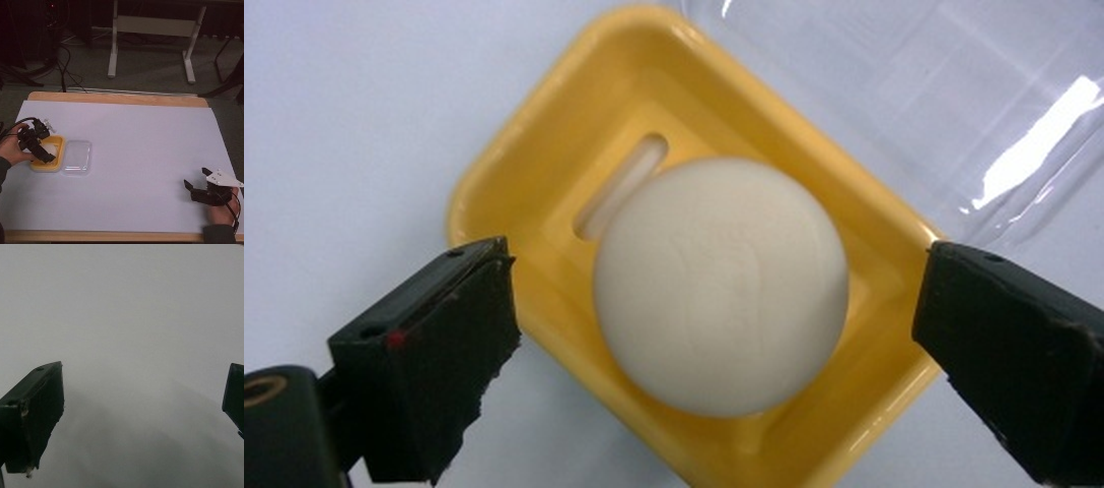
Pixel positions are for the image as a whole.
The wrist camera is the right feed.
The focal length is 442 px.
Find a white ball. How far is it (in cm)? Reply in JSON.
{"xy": [722, 284], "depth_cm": 10.2}
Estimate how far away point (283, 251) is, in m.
0.168
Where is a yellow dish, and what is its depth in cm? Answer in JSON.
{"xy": [548, 173], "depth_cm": 13.7}
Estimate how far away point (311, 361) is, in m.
0.167
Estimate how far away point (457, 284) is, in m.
0.072
